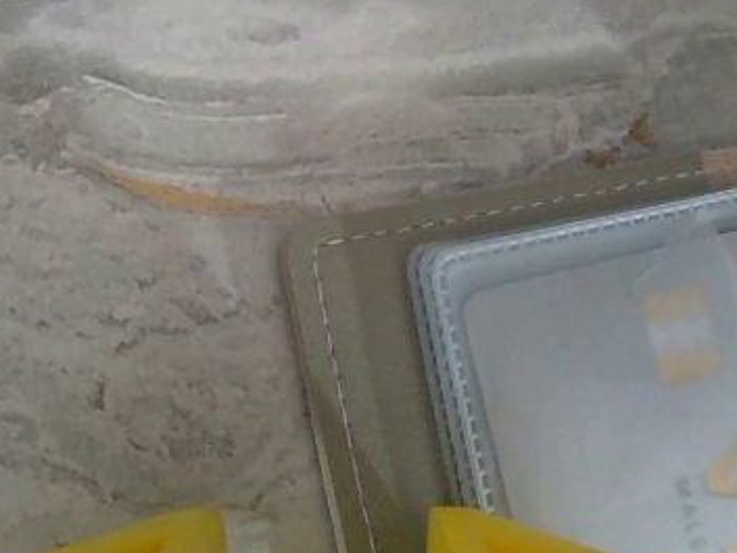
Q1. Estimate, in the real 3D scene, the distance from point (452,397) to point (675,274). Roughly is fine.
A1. Best guess: 0.03 metres.

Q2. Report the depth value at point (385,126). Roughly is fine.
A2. 0.11 metres.

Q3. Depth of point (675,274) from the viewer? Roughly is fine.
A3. About 0.10 metres from the camera.

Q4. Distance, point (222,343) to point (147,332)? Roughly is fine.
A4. It comes to 0.01 metres.

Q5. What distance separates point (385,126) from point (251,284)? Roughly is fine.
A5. ~0.03 metres

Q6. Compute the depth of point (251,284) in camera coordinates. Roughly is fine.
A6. The depth is 0.10 metres.

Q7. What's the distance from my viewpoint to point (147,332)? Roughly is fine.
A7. It's roughly 0.09 metres from the lens.

